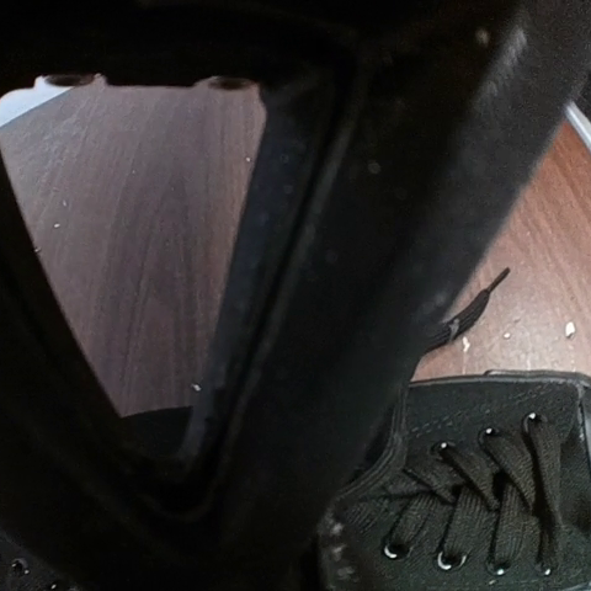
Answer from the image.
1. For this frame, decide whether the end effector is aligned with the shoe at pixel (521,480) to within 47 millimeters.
No
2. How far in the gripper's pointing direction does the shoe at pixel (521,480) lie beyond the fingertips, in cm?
1.1 centimeters
